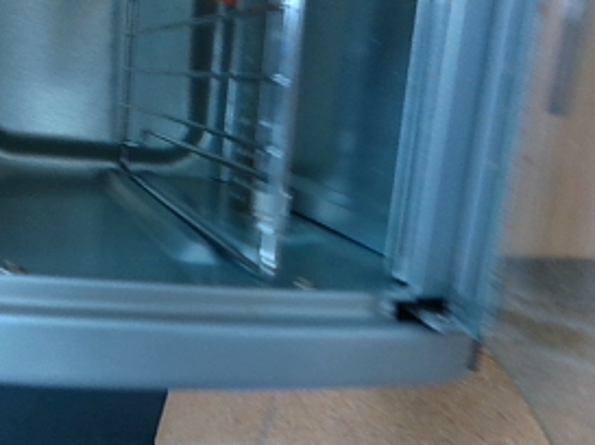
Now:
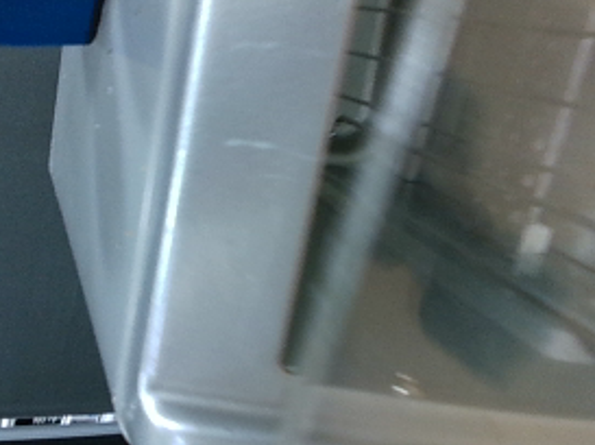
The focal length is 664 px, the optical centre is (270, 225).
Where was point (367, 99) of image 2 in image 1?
[183, 118]
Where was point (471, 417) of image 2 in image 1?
[56, 284]
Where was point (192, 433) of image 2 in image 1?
out of view
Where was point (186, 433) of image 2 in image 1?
out of view
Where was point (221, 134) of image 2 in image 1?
out of view
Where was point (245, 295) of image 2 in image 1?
out of view
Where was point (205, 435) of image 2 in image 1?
out of view
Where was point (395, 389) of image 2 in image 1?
out of view
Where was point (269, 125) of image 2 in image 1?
out of view
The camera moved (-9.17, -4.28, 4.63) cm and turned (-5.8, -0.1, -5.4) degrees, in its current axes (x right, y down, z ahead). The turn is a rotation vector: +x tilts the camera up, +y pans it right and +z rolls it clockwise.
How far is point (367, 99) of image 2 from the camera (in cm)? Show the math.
In image 1: (183, 118)
Lens distortion: small
Without the rotation = (183, 118) rotated by (5.8, 0.1, 5.4) degrees = (196, 40)
Shift in x = 196 − 367 = -171 px
Pixels from centre = 196 − 270 = -74 px
Depth = (focal length × move right − pixels from centre × move ahead) ÷ shift = (664 × (-9.17) − (-74) × 4.63) ÷ (-171) = (-6088.88 − (-342.62)) ÷ (-171) = -5746.26 ÷ (-171) = 33.6 cm
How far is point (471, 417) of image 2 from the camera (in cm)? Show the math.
In image 1: (56, 284)
Lens distortion: small
Without the rotation = (56, 284) rotated by (5.8, 0.1, 5.4) degrees = (56, 196)
Shift in x = 56 − 471 = -415 px
Pixels from centre = 56 − 270 = -214 px
Depth = (focal length × move right − pixels from centre × move ahead) ÷ shift = (664 × (-9.17) − (-214) × 4.63) ÷ (-415) = (-6088.88 − (-990.82)) ÷ (-415) = -5098.06 ÷ (-415) = 12.3 cm
